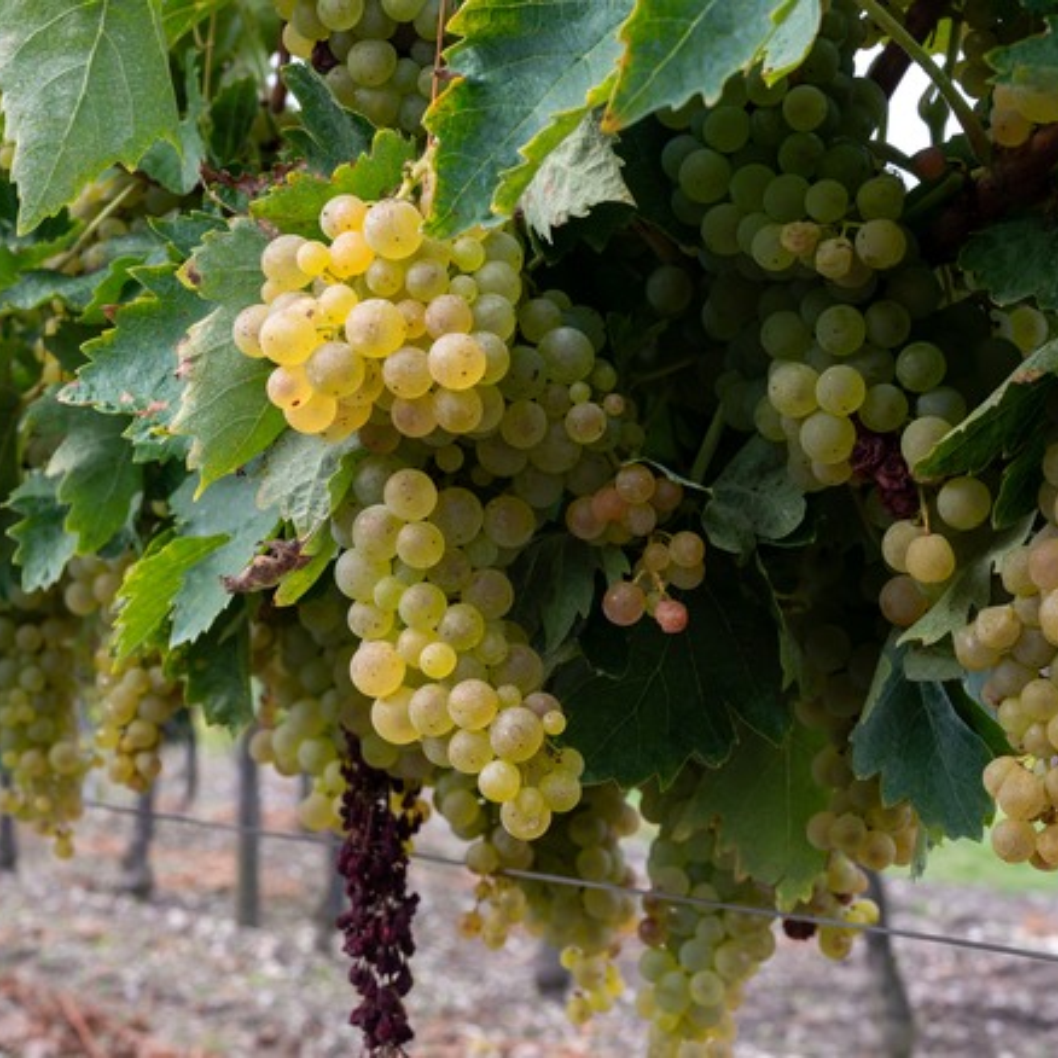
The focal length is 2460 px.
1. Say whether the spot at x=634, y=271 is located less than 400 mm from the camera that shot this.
no
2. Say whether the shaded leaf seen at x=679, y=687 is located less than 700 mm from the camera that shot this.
no
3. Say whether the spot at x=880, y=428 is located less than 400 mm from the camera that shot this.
no
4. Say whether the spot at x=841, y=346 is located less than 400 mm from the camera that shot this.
no
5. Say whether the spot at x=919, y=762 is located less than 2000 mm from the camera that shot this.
yes
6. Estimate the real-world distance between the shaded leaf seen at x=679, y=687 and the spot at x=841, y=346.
148 mm
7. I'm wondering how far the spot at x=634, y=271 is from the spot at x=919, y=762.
208 mm
